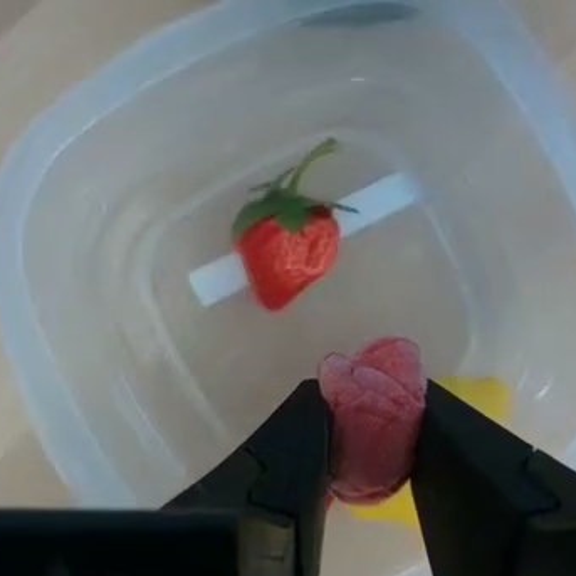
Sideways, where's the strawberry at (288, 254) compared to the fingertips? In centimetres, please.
left by 1.5
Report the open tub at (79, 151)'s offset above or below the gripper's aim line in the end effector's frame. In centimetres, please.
up by 4.2
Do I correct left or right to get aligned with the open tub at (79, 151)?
left
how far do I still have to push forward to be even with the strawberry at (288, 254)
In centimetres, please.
5.9
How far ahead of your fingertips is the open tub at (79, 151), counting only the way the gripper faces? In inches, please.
3.6
